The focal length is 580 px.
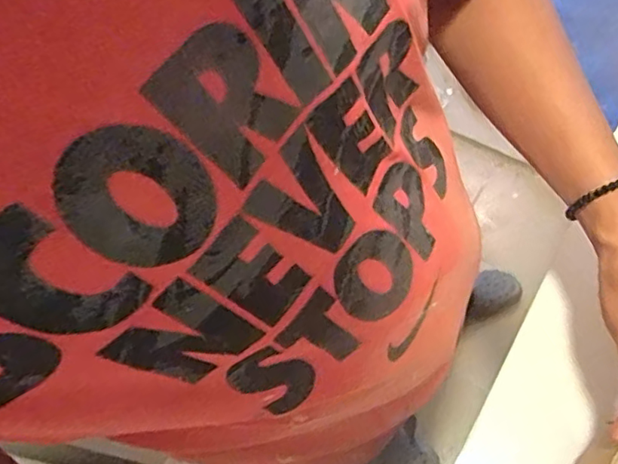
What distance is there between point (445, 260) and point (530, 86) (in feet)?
0.467

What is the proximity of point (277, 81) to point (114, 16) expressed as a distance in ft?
0.222

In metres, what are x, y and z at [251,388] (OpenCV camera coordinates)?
(-0.027, 0.082, 0.315)

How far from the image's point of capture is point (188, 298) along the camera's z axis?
26.0 centimetres

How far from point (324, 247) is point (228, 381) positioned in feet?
0.272

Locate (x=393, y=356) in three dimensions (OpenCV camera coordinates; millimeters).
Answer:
(54, 78, 360)

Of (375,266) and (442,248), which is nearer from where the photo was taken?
(375,266)

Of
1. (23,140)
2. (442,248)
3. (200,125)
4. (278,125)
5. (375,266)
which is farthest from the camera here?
(442,248)

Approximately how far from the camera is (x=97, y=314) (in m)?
0.242

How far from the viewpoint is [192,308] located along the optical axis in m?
0.263

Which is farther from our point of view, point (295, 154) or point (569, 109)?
point (569, 109)

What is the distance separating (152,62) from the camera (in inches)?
8.32

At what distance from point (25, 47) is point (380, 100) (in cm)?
15.9

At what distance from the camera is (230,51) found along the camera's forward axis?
0.228m

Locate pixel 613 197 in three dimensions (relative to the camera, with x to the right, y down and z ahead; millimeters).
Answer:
(197, -23, 346)

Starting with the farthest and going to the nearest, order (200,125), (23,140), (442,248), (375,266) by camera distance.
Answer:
(442,248), (375,266), (200,125), (23,140)

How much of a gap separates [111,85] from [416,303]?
20.9cm

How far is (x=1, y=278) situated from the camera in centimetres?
21.6

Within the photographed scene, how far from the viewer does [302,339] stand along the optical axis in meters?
0.311

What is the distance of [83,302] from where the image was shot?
23.6 centimetres

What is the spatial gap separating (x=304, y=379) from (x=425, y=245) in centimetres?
10.3

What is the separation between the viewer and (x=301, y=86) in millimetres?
255

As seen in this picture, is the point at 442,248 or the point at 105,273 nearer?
the point at 105,273
